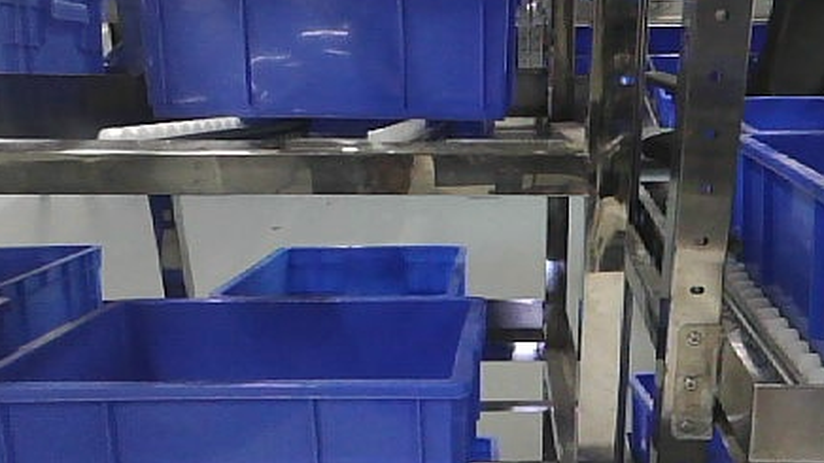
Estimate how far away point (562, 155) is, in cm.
78.6
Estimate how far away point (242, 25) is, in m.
1.144
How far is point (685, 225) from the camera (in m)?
0.834
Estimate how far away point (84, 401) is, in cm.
88.0
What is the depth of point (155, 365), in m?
1.220
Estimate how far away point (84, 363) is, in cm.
107.8
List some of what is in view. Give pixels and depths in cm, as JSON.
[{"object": "blue bin behind", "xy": [339, 269], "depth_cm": 161.6}, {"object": "steel shelving rack", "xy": [777, 435], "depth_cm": 77.2}]
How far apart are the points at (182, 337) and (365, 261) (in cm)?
45.6
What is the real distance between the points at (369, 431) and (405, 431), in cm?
3.4
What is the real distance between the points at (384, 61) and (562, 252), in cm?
62.9
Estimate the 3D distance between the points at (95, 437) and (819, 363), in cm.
69.6
